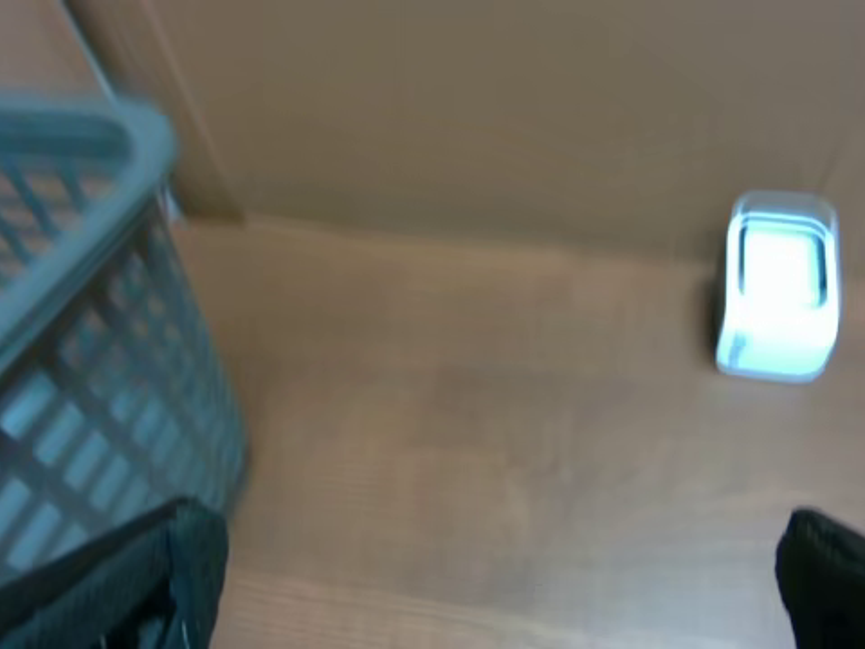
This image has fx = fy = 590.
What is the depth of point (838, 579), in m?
0.08
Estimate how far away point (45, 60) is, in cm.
56.7
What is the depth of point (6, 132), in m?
0.27
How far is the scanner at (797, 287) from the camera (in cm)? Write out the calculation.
Actual size ≈ 8.9 cm
Opposite edges: (725, 281), (840, 291)
Size in pixels = √((840 - 725)² + (291 - 281)²) = 115 px
Depth = focal length · actual size / size in pixels = 590 · 8.9 / 115 = 45.7 cm
